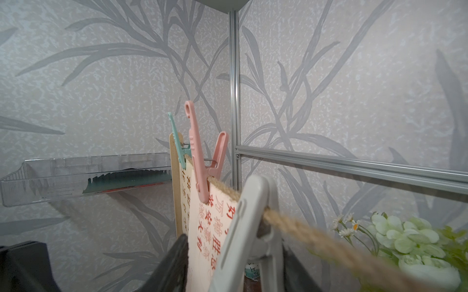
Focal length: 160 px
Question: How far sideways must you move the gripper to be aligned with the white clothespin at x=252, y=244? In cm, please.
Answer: 0.9 centimeters to the right or so.

